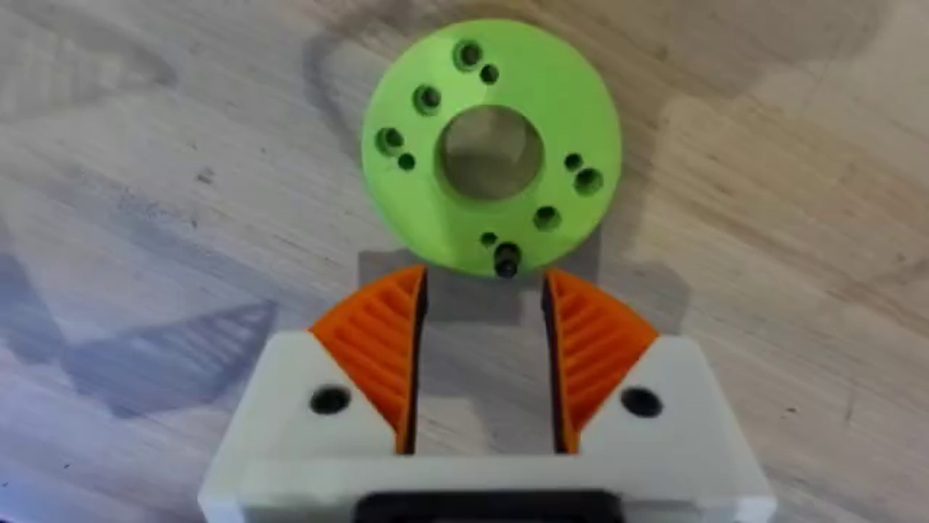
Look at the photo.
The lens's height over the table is 19.8 cm.
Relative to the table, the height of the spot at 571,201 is 1.6 cm.
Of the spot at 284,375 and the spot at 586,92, the spot at 586,92 is lower.
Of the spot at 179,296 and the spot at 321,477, the spot at 179,296 is lower.
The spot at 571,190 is 1.6 cm above the table.
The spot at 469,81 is 1.9 cm above the table.
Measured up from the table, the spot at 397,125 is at 1.7 cm.
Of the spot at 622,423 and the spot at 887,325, the spot at 622,423 is higher.
